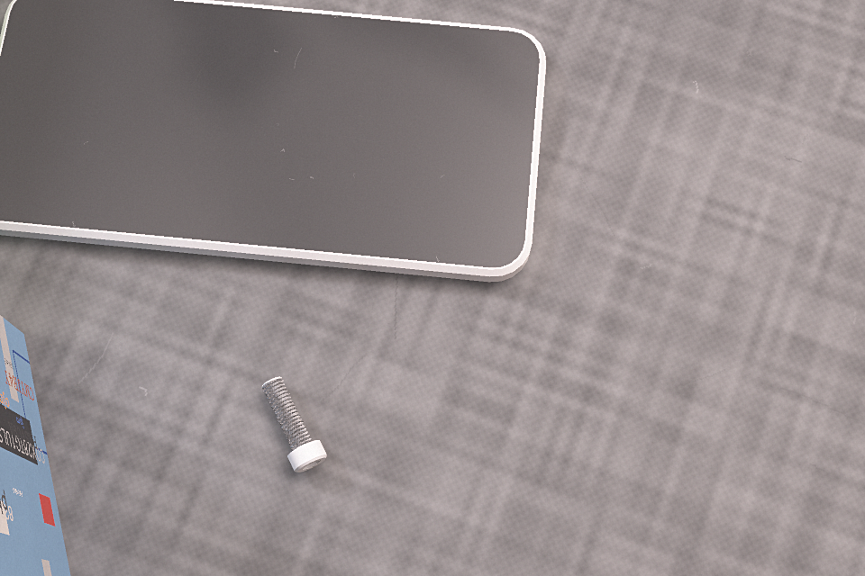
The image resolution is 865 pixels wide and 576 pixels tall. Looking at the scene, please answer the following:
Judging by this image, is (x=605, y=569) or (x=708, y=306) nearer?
(x=605, y=569)

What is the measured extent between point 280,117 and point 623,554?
0.15 metres

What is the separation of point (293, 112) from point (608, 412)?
0.12 metres

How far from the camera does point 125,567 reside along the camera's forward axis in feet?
1.01

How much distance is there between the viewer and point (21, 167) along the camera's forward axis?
331 millimetres

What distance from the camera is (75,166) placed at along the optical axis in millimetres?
331

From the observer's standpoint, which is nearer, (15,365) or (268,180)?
(15,365)

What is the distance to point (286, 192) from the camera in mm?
330

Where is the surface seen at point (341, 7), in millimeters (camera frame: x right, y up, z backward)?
(-27, 83, -355)

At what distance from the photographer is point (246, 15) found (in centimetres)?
34.5

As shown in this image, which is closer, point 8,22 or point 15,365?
point 15,365

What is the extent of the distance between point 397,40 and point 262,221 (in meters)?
0.07

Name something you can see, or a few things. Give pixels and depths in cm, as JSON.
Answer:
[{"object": "bolt", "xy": [293, 427], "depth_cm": 31.2}]

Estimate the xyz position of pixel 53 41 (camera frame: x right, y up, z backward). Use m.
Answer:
(-0.108, 0.070, -0.342)

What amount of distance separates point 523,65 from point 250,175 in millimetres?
83

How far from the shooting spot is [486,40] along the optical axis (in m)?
0.34

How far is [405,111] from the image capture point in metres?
0.34

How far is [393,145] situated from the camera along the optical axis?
0.33 m
